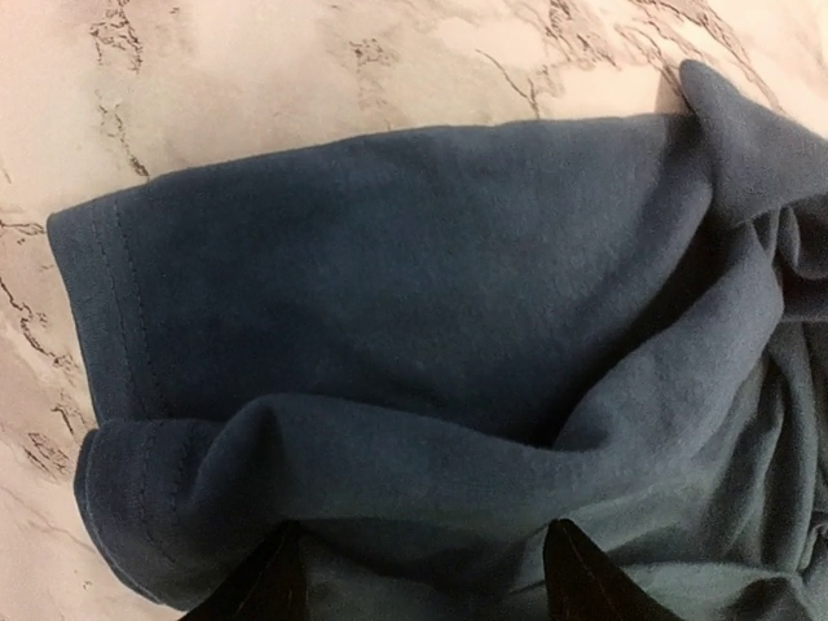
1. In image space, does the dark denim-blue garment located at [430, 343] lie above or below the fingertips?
The dark denim-blue garment located at [430, 343] appears above the fingertips in the camera image.
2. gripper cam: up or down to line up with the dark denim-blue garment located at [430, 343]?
Head up to aim at the dark denim-blue garment located at [430, 343].
